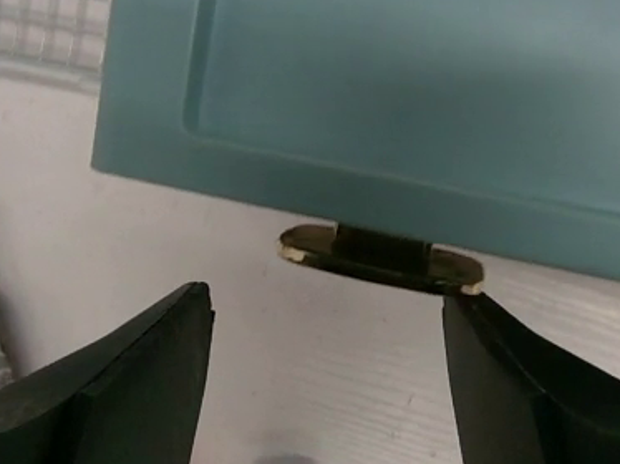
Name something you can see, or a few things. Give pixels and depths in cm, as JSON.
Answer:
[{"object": "brass drawer handle", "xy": [380, 254], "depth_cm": 11.4}]

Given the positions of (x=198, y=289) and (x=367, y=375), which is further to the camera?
(x=367, y=375)

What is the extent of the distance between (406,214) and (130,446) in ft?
0.17

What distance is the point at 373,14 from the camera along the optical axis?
85mm

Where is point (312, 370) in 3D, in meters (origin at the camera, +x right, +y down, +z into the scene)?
(0.001, 0.053, 0.253)

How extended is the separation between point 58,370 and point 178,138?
0.123ft

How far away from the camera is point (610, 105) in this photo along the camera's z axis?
80 millimetres

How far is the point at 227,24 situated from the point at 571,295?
0.578ft

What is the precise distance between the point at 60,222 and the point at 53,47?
70 millimetres

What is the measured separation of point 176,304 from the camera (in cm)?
12.8

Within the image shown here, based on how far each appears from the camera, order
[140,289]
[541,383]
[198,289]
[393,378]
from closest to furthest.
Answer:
[541,383]
[198,289]
[393,378]
[140,289]

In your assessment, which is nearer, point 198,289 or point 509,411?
point 509,411

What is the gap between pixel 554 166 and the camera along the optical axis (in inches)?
3.26

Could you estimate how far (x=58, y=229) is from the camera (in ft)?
0.90

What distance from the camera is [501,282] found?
0.23 meters

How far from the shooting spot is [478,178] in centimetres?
8.5

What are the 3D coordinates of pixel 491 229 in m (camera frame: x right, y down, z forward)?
(0.024, 0.000, 0.085)

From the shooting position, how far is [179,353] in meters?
0.12
